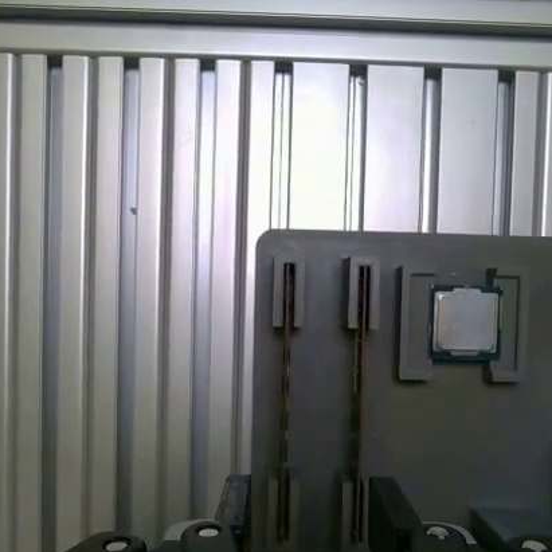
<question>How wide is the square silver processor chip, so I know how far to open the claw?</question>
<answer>Roughly 33 millimetres.</answer>
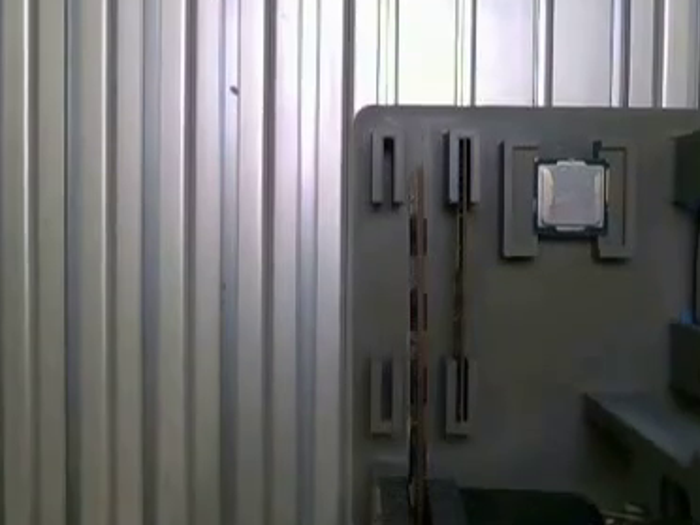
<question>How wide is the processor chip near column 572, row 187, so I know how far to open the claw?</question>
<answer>Roughly 34 millimetres.</answer>
